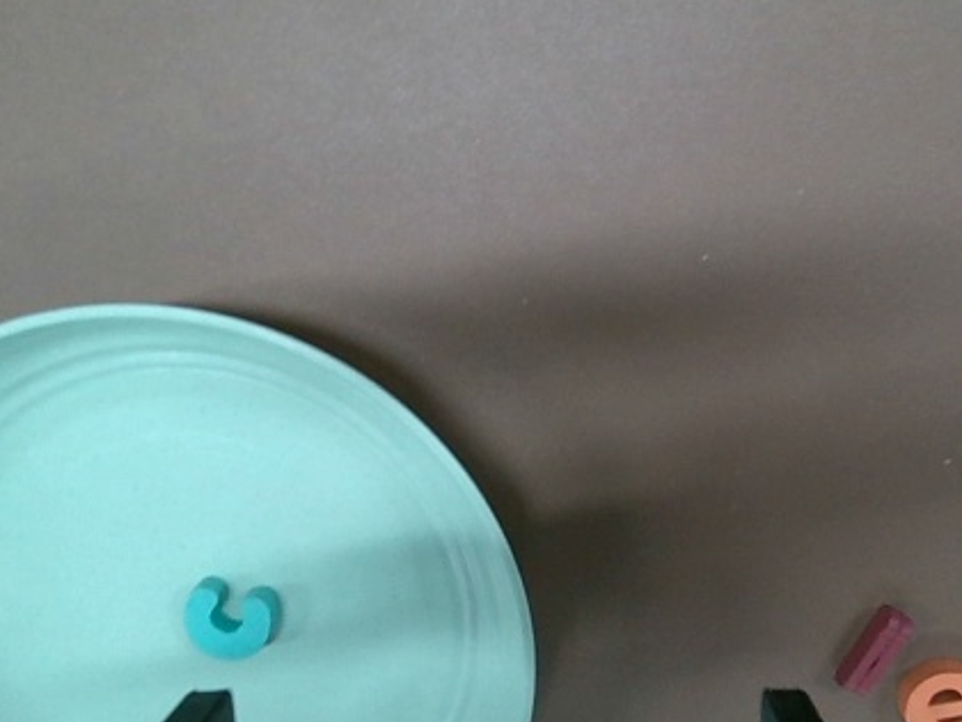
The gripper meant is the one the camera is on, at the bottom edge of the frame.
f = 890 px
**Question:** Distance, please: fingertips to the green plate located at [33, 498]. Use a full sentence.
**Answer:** The separation between the fingertips and the green plate located at [33, 498] measures 6 in.

